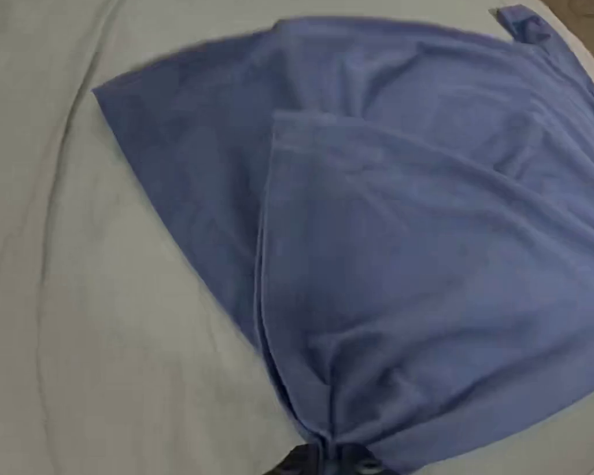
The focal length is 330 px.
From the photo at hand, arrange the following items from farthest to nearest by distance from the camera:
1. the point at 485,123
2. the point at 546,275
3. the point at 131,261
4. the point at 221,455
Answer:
the point at 485,123 > the point at 546,275 > the point at 131,261 > the point at 221,455

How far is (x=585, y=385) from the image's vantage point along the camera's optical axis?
0.490 feet

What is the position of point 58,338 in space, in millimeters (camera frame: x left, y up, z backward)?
(103, -36, -113)

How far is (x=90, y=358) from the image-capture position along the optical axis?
0.113 metres

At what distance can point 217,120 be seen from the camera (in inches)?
6.77

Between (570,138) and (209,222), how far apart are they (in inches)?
11.50

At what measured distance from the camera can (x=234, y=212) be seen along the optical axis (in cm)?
15.4

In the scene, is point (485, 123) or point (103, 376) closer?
point (103, 376)

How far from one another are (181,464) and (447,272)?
0.499ft

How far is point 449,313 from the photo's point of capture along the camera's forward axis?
147 millimetres

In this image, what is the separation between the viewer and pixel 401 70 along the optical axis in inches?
8.11

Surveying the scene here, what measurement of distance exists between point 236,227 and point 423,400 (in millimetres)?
119

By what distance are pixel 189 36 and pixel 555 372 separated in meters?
0.320

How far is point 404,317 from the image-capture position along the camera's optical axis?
0.472 feet

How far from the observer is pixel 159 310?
12.7 centimetres

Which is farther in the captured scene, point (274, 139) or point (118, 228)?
point (274, 139)

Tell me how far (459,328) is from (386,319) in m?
0.041

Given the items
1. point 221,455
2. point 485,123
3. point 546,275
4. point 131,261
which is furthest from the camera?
point 485,123

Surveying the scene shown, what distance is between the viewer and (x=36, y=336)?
0.364ft

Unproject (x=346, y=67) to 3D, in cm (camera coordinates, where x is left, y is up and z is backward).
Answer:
(-2.9, 11.1, -19.7)

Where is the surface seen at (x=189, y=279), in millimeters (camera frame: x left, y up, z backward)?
(46, -16, -136)

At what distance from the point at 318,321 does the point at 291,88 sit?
0.133 m

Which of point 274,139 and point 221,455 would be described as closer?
point 221,455
